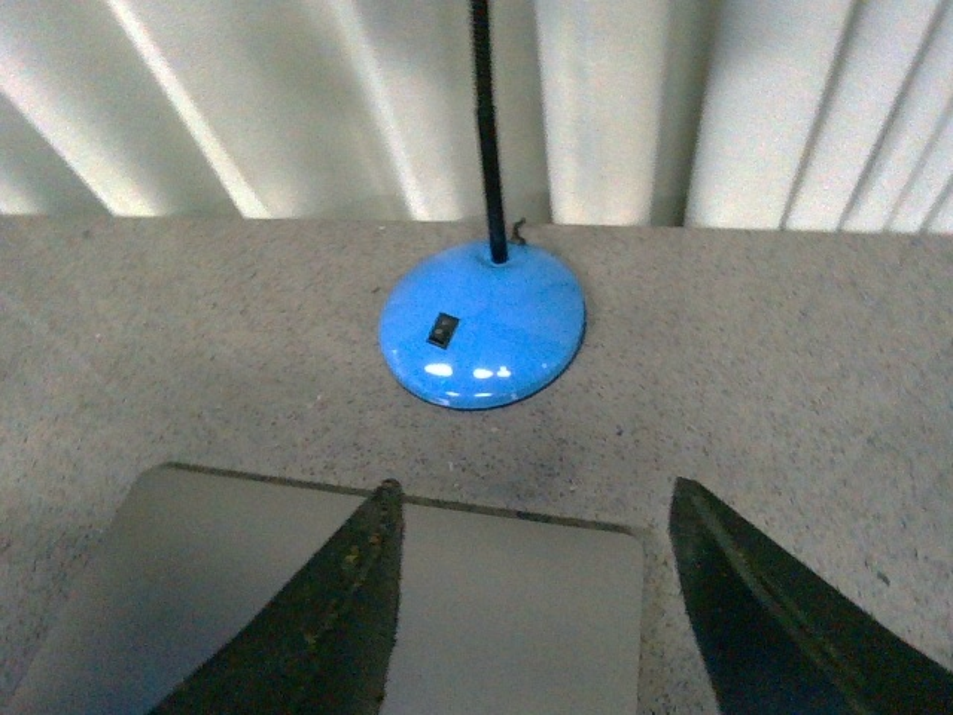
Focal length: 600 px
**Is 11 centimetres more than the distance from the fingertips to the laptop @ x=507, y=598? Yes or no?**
no

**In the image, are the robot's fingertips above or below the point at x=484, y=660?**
above

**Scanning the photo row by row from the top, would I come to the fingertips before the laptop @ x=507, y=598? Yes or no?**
yes

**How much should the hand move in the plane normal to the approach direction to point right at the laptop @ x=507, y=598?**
right by 0.6 centimetres, then down by 17.5 centimetres

